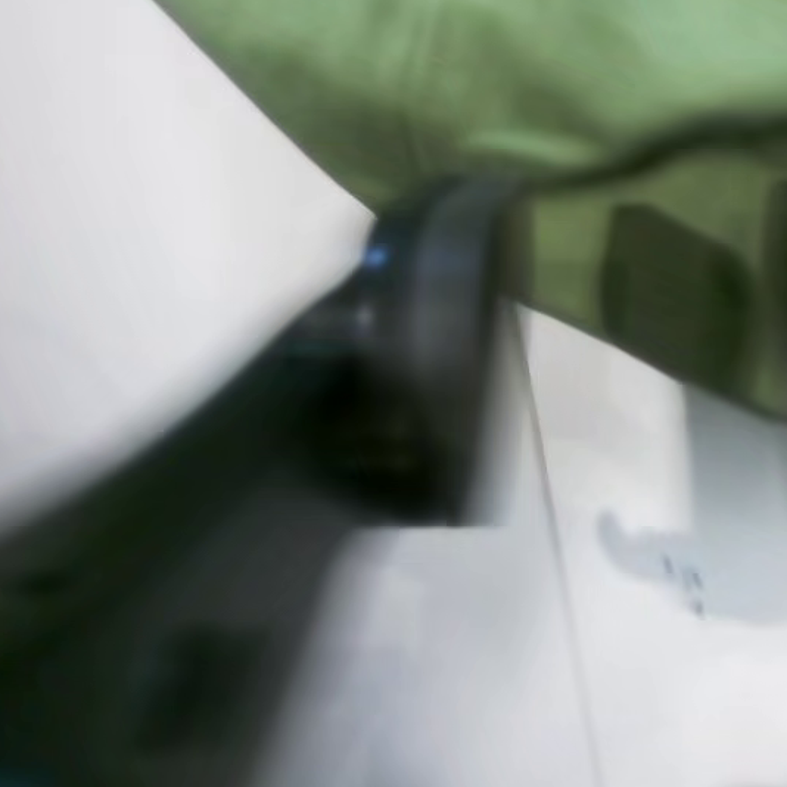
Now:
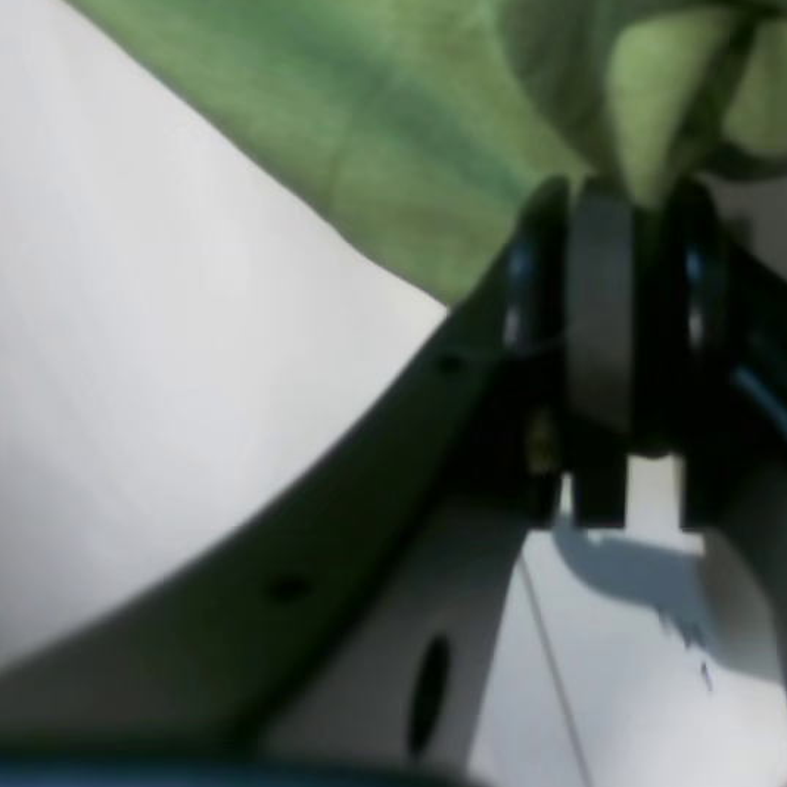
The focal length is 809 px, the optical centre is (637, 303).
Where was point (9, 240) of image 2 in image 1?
[75, 240]
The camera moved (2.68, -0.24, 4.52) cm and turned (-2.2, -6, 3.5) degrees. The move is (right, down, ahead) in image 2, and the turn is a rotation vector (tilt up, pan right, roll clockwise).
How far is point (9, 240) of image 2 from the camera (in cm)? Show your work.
Same point in image 1: (75, 240)
Lens distortion: small
With the camera's turn undone = (75, 240) rotated by (2.2, 6, -3.5) degrees = (188, 244)
Disparity in x = 188 - 9 = 179 px
Pixels from centre = 188 - 637 = -449 px
Depth = (focal length * move right - pixels from centre * move ahead) / disparity = (809 * 2.68 - (-449) * 4.52) / 179 = (2168.12 - (-2029.48)) / 179 = 4197.6 / 179 = 23.5 cm
